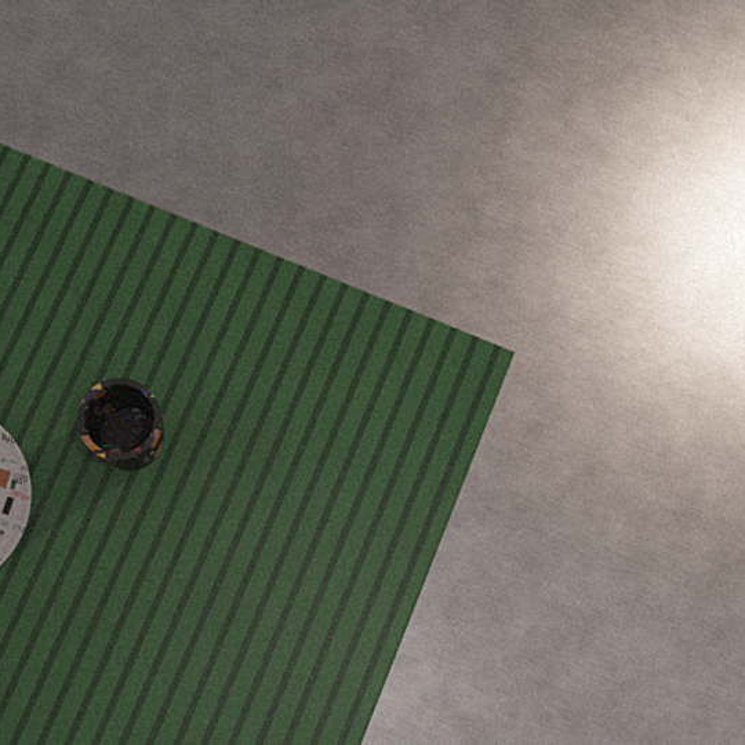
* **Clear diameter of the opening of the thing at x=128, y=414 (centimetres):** 4.5
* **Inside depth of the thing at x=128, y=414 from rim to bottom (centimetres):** 7.0
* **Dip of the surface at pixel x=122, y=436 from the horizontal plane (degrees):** 0
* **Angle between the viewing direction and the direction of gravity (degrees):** 13
